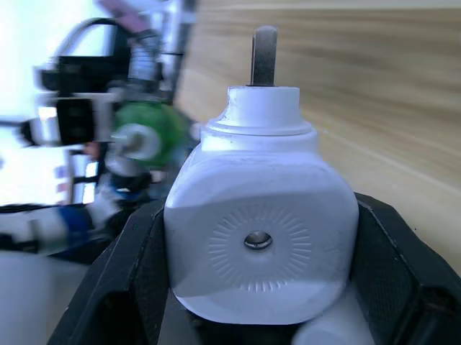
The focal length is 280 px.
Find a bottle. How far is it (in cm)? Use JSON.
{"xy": [261, 215], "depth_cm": 7.7}
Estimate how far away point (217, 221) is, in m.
0.077
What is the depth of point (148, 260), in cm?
6.8
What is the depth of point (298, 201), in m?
0.075
